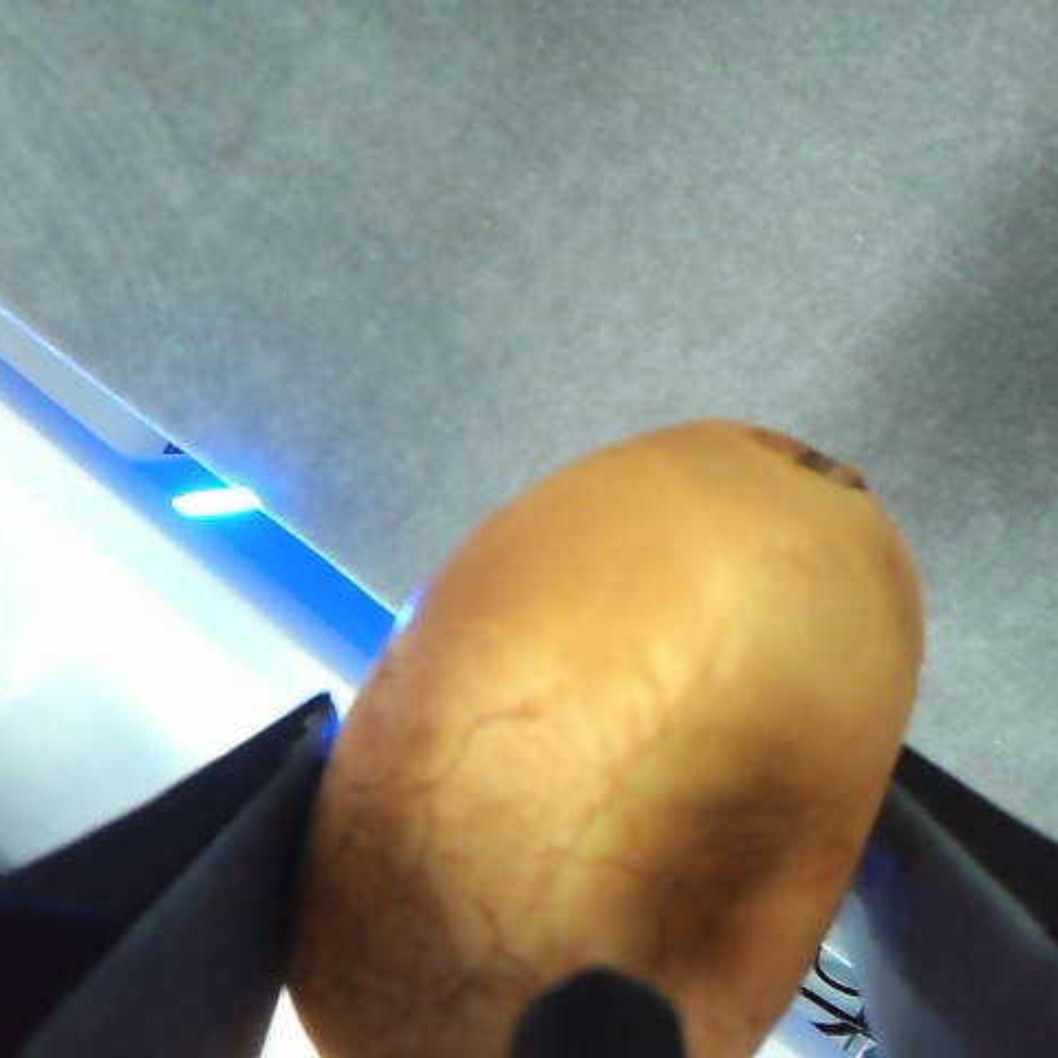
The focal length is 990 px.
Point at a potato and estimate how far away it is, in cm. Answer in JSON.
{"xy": [620, 750], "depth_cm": 8.2}
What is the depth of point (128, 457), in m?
0.302
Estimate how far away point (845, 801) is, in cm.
9.1
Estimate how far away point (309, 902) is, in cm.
9.9
